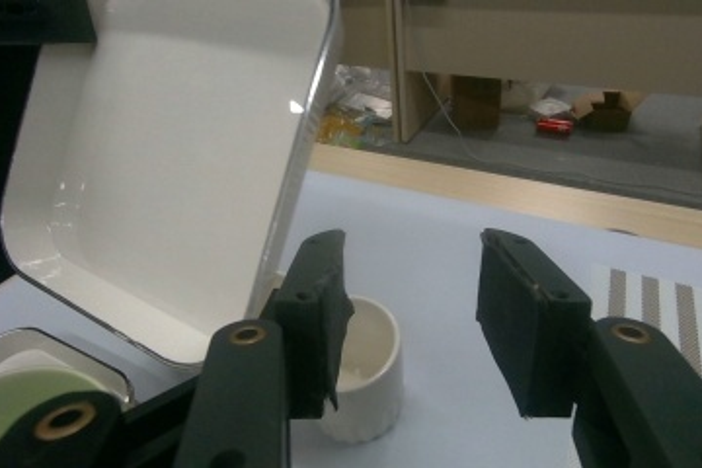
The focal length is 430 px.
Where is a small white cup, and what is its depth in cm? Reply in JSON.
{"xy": [369, 381], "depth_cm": 21.3}
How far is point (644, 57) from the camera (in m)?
1.311
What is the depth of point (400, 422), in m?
0.264
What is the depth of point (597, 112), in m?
1.866
